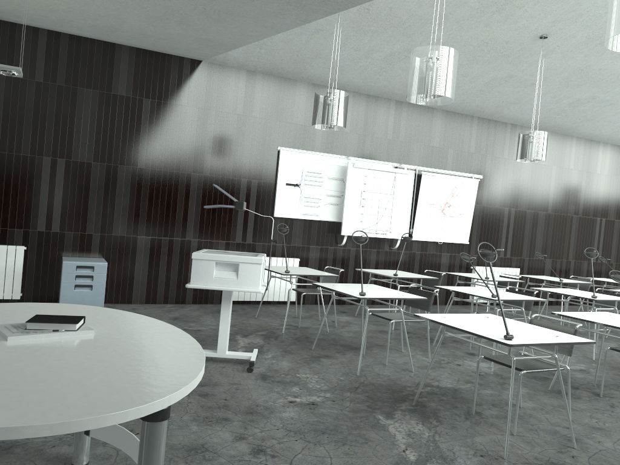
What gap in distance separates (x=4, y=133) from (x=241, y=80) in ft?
9.83

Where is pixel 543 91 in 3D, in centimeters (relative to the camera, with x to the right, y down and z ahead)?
(366, -222, 841)

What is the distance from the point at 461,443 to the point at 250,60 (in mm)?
5625

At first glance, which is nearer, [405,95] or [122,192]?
[122,192]

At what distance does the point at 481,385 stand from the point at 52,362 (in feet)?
12.0

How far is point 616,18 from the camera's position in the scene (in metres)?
2.62

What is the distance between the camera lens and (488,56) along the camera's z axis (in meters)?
7.37

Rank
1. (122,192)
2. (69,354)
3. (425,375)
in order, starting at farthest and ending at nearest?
(122,192) > (425,375) > (69,354)

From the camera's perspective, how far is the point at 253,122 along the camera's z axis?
7.48m

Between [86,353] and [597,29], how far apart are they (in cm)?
739

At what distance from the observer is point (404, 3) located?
623cm

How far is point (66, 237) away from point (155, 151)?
59.8 inches

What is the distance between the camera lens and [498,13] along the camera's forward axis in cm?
649

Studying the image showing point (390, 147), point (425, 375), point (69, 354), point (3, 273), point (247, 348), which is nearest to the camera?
point (69, 354)

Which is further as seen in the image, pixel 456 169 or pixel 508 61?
pixel 456 169

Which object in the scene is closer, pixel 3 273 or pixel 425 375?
pixel 425 375

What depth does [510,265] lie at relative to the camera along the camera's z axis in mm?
9695

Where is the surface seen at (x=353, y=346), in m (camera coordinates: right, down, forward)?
(0.44, 1.17, 5.49)

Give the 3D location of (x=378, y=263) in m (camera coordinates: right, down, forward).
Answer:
(1.08, 0.49, 8.47)

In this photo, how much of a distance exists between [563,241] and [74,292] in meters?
8.59

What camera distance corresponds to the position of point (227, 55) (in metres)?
7.07

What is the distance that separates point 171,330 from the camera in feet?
7.33

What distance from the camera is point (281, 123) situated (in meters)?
7.65
